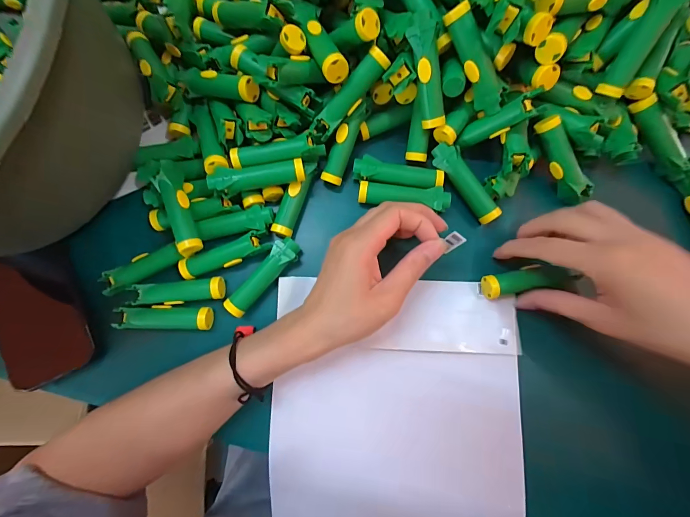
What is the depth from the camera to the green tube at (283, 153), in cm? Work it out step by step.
Opposite edges: (230, 162), (323, 145)
Actual size parallel to the image plane: about 8.4 cm
Size in the image = sqrt((323 - 230)^2 + (162 - 145)^2) = 95 px
Focal length: about 320 px
Depth = focal length * actual size / size in the image = 320 * 8.4 / 95 = 28.3 cm
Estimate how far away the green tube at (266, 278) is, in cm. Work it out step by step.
Opposite edges: (294, 241), (227, 311)
Actual size parallel to the image plane: about 8.6 cm
Size in the image = sqrt((294 - 227)^2 + (311 - 241)^2) = 97 px
Depth = focal length * actual size / size in the image = 320 * 8.6 / 97 = 28.4 cm
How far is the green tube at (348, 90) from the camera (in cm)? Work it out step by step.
Opposite edges: (383, 52), (316, 136)
Actual size parallel to the image plane: about 9.0 cm
Size in the image = sqrt((383 - 316)^2 + (136 - 52)^2) = 107 px
Depth = focal length * actual size / size in the image = 320 * 9.0 / 107 = 26.9 cm
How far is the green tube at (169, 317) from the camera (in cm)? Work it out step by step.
Opposite edges: (113, 323), (213, 322)
Actual size parallel to the image plane: about 8.7 cm
Size in the image = sqrt((213 - 113)^2 + (323 - 322)^2) = 100 px
Depth = focal length * actual size / size in the image = 320 * 8.7 / 100 = 27.8 cm
